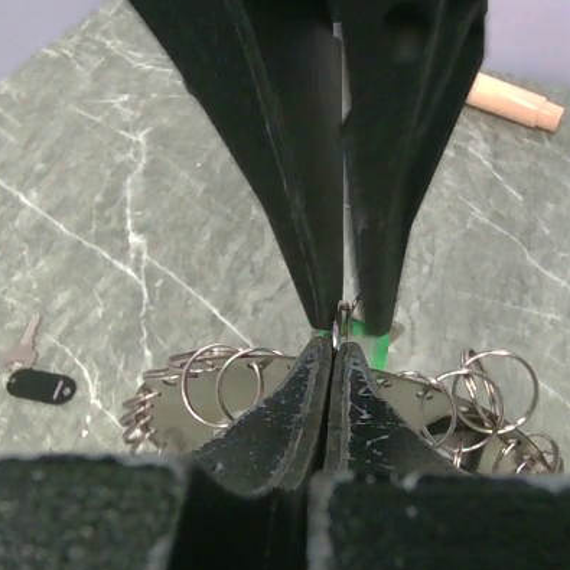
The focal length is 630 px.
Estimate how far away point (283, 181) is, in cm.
12.2
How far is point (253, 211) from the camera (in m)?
0.554
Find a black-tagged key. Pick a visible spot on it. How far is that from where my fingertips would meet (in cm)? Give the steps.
Where the fingertips would meet: pixel (338, 354), depth: about 14.9 cm
Black-tagged key: pixel (39, 386), depth: about 44.0 cm
Forward = object depth - fingertip depth = 44.0 - 14.9 = 29.1 cm
Right of the fingertips: about -22.4 cm
Down from the fingertips: about 5.7 cm
Distance = sqrt(forward^2 + right^2 + down^2) = sqrt(29.1^2 + (-22.4)^2 + 5.7^2) = 37.2 cm
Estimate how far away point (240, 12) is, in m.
0.098
